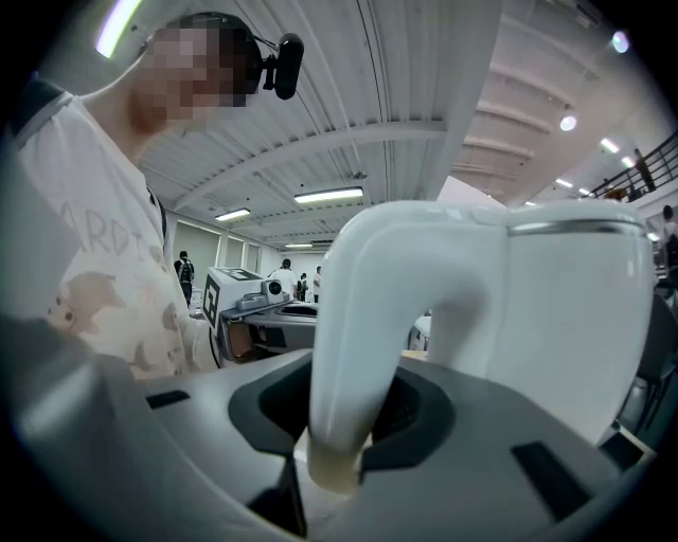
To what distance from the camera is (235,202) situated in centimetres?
317.8

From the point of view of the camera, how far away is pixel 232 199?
3025mm

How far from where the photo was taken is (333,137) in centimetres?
154.6

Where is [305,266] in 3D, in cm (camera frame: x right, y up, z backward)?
(-114.8, 13.5, -508.3)

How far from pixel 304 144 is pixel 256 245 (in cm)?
385.3

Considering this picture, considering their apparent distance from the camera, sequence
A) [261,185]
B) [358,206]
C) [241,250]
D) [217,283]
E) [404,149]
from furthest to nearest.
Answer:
[241,250] → [358,206] → [261,185] → [404,149] → [217,283]

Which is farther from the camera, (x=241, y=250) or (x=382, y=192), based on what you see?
(x=241, y=250)

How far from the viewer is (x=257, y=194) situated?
115.50 inches

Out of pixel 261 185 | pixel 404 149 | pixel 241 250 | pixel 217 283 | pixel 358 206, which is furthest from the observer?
pixel 241 250

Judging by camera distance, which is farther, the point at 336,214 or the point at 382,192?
the point at 336,214

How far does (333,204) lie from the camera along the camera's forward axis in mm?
3461

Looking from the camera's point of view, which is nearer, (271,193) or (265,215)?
(271,193)

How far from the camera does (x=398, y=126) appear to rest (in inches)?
52.29

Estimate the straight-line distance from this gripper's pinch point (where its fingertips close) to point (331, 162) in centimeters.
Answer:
262.3

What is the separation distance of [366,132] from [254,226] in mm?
3947

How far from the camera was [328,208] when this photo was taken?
358.5 centimetres

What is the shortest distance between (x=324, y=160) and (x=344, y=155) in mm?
317

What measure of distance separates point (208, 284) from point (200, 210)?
4822 mm

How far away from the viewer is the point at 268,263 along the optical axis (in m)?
4.85

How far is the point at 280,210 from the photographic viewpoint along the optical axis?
3718 mm

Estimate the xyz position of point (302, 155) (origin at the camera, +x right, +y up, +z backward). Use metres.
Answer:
(-0.497, 1.483, -1.766)

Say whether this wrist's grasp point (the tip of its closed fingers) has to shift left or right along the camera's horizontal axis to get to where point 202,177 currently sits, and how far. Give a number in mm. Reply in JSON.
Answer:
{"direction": "left", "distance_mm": 2534}

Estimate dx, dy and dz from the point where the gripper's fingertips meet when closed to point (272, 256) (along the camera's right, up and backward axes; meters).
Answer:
(-2.219, 0.500, -4.854)

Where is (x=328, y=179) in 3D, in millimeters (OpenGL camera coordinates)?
(-211, 1568, -2533)

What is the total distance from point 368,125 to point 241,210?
9.616 ft

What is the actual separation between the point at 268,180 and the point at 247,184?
48.4 cm
